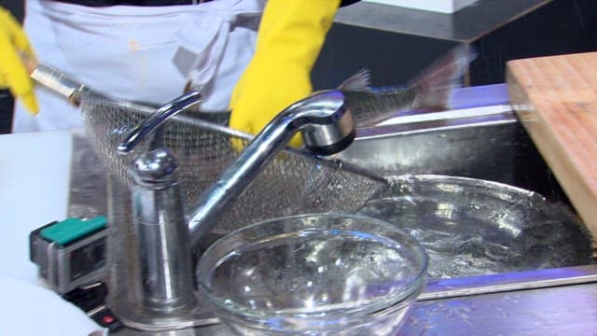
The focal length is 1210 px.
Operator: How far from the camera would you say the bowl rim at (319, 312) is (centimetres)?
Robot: 98
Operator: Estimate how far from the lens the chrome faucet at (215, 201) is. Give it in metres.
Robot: 1.12
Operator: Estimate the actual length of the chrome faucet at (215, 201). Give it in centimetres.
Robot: 28
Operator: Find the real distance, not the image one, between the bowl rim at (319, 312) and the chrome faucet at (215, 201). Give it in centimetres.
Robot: 19
